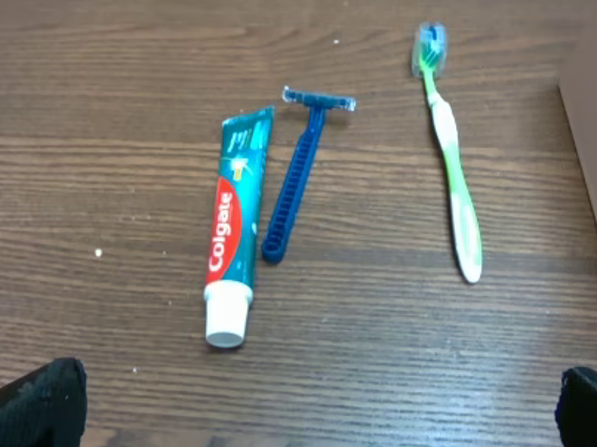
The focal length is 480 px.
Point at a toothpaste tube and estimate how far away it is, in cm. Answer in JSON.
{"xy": [246, 129], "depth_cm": 26.8}
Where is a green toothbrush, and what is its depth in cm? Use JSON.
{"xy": [428, 62], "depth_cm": 31.0}
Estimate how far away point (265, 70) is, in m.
0.324
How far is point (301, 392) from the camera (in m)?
0.197
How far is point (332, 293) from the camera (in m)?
0.223
